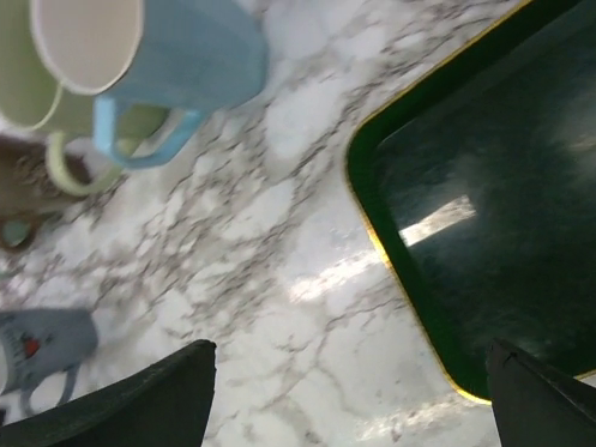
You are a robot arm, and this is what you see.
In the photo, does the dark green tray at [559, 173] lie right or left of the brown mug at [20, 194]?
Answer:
right
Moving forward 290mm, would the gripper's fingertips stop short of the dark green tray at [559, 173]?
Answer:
no
